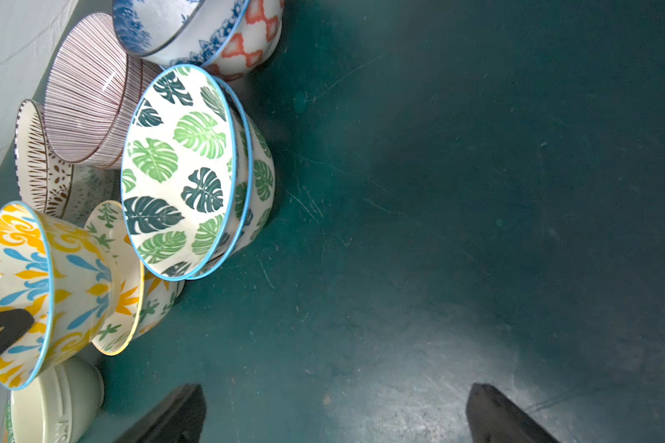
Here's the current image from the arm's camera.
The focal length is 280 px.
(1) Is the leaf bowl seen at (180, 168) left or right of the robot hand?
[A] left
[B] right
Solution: A
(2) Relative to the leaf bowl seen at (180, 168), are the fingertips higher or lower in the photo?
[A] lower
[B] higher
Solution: A
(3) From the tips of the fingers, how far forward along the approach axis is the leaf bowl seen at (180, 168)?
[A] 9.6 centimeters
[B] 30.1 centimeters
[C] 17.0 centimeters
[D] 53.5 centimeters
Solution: C
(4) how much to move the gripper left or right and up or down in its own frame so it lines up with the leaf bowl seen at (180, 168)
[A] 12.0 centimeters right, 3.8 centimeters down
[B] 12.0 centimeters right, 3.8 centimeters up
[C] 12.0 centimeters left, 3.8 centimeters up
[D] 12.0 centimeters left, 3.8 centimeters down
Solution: C
